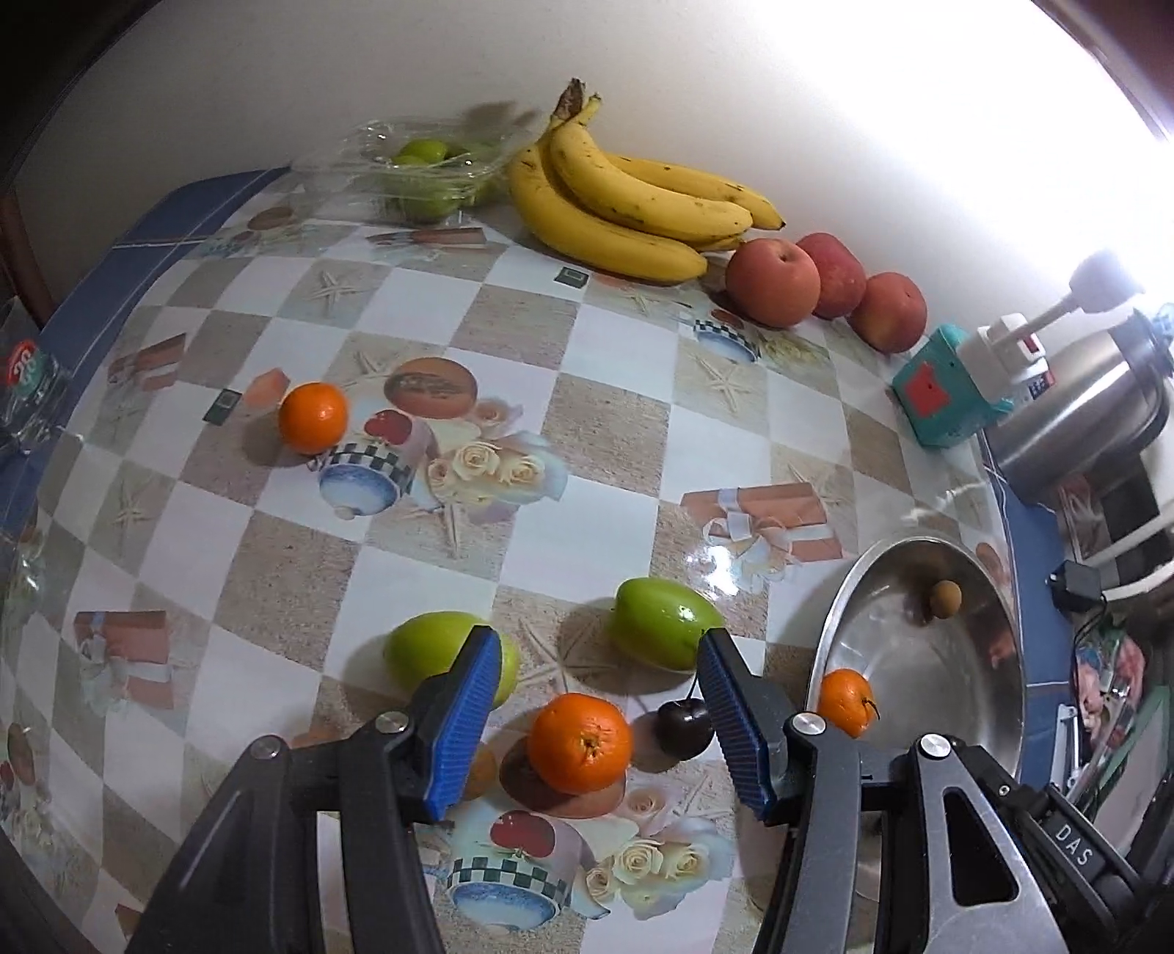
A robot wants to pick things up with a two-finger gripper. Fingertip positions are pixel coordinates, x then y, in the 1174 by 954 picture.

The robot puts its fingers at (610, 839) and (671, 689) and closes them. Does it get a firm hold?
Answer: No

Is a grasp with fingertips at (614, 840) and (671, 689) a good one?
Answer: No

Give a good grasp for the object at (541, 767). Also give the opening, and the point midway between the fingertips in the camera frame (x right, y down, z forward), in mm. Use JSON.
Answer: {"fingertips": [[536, 804], [613, 677]], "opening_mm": 62, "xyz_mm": [-8, 89, 163]}

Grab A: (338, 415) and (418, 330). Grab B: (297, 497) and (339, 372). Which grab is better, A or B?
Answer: B

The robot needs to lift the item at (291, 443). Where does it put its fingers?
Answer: [[272, 461], [368, 400]]

